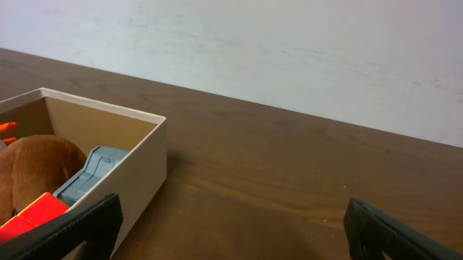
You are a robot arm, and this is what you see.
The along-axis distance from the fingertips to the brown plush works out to 0.119 m.
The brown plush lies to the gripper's left.
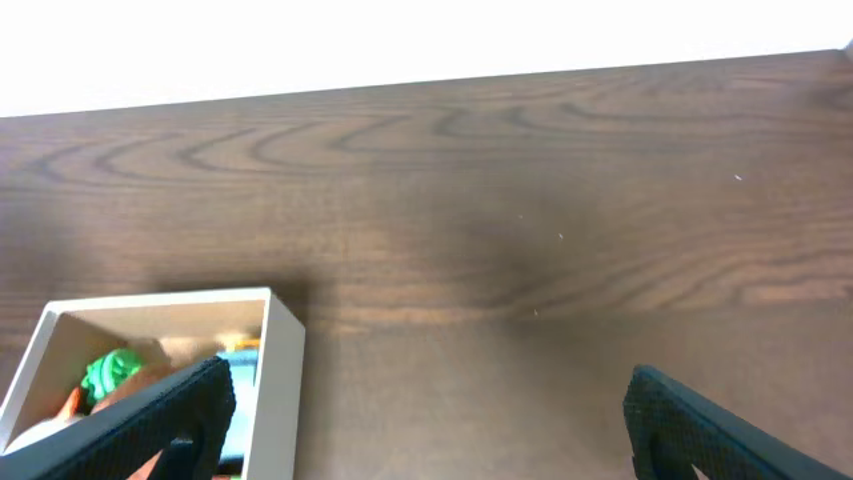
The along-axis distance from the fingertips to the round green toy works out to 0.206 m.
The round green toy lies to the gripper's left.
